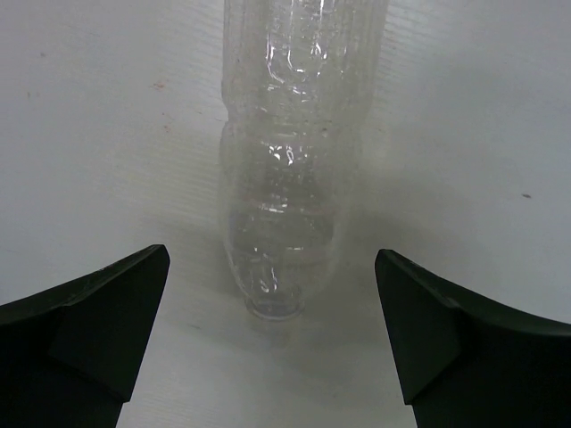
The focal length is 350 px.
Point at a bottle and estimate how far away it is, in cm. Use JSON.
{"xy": [300, 57], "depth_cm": 17.5}
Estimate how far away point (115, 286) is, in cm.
10.5
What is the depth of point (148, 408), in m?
0.26
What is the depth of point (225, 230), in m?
0.20
